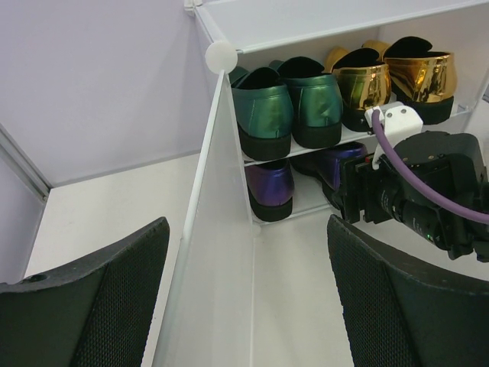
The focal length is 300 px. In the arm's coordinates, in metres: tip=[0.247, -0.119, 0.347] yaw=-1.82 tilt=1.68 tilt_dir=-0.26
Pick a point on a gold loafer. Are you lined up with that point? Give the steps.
Gold loafer: at (423, 76)
Spot straight below the gripper: below the image
Error right in the image ≈ 0.256 m
Error up in the image ≈ 0.341 m
Image right, in the arm's axes = (cos(yaw), sin(yaw)) = (cos(-1.82), sin(-1.82)) = (-0.247, -0.969)
Image up, in the arm's axes = (-sin(yaw), cos(yaw)) = (0.969, -0.247)
Move = error right · image right + error up · image up = 0.256 · (-0.247, -0.969) + 0.341 · (0.969, -0.247) = (0.267, -0.332) m
Target = tip + move = (0.247, -0.119) + (0.267, -0.332) = (0.514, -0.451) m
Length of the move = √(0.267² + (-0.332)²) = 0.426 m
Lined up (within 0.02 m)? 0.426 ≥ 0.02, so no
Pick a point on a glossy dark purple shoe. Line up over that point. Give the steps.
Glossy dark purple shoe: at (319, 164)
Spot straight below the gripper: below the image
Error right in the image ≈ 0.100 m
Error up in the image ≈ 0.289 m
Image right, in the arm's axes = (cos(yaw), sin(yaw)) = (cos(-1.82), sin(-1.82)) = (-0.247, -0.969)
Image up, in the arm's axes = (-sin(yaw), cos(yaw)) = (0.969, -0.247)
Move = error right · image right + error up · image up = 0.100 · (-0.247, -0.969) + 0.289 · (0.969, -0.247) = (0.255, -0.168) m
Target = tip + move = (0.247, -0.119) + (0.255, -0.168) = (0.502, -0.287) m
Length of the move = √(0.255² + (-0.168)²) = 0.305 m
Lined up already (within 0.02 m)? 0.305 ≥ 0.02, so no
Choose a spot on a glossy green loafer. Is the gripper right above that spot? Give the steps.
Glossy green loafer: at (263, 108)
Spot straight below the gripper: below the image
Error right in the image ≈ 0.013 m
Error up in the image ≈ 0.272 m
Image right, in the arm's axes = (cos(yaw), sin(yaw)) = (cos(-1.82), sin(-1.82)) = (-0.247, -0.969)
Image up, in the arm's axes = (-sin(yaw), cos(yaw)) = (0.969, -0.247)
Move = error right · image right + error up · image up = 0.013 · (-0.247, -0.969) + 0.272 · (0.969, -0.247) = (0.260, -0.080) m
Target = tip + move = (0.247, -0.119) + (0.260, -0.080) = (0.507, -0.199) m
Length of the move = √(0.260² + (-0.080)²) = 0.272 m
Lined up (within 0.02 m)? 0.272 ≥ 0.02, so no
